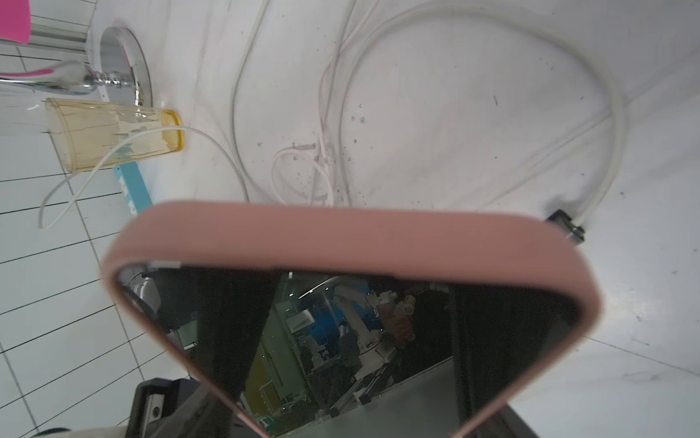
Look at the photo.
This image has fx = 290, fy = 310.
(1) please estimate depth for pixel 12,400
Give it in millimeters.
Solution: 508
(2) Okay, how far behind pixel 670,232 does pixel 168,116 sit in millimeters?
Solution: 277
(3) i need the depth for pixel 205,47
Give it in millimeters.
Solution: 364
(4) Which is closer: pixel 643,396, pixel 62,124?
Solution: pixel 643,396
